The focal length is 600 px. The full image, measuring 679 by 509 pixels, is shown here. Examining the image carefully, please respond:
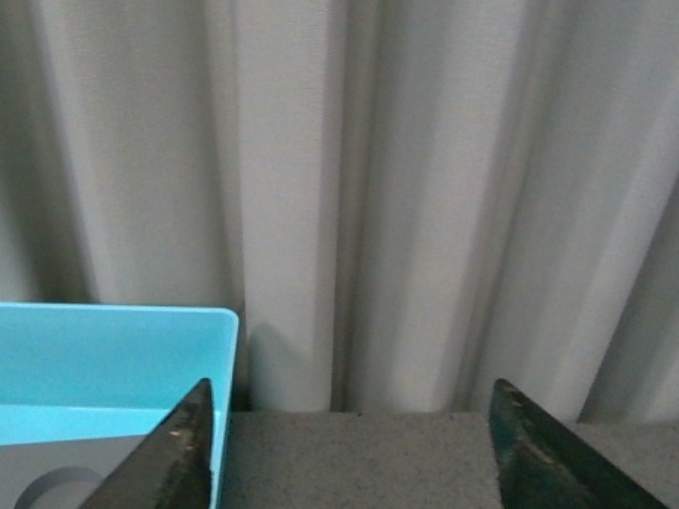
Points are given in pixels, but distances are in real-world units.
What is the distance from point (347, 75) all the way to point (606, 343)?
29.1cm

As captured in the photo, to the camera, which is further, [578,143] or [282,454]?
[282,454]

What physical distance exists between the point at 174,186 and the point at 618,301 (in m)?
0.333

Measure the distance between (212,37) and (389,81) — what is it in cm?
11.6

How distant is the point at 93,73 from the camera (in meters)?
0.349

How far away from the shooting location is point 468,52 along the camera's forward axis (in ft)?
1.154

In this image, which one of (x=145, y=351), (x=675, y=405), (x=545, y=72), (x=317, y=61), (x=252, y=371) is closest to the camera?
(x=317, y=61)

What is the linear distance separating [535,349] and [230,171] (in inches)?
11.30

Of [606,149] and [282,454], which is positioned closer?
[606,149]

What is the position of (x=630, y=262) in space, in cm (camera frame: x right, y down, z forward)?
(20.4, 0.6, 43.2)

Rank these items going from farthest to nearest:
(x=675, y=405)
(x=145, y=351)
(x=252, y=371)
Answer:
1. (x=675, y=405)
2. (x=252, y=371)
3. (x=145, y=351)

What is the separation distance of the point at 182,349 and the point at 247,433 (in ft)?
0.286

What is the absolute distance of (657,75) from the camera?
1.200 feet

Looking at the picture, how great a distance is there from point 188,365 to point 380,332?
0.158 metres

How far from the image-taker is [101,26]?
0.337m

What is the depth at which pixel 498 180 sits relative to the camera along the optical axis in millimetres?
397

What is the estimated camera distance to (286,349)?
0.460m

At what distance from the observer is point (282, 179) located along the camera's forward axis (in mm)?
381

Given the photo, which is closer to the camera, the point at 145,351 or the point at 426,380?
the point at 145,351

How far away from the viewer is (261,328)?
457 millimetres

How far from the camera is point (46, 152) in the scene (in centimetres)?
41.4

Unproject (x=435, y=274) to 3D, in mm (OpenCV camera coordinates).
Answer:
(69, 15, 436)

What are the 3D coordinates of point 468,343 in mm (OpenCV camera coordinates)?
(104, 73, 493)
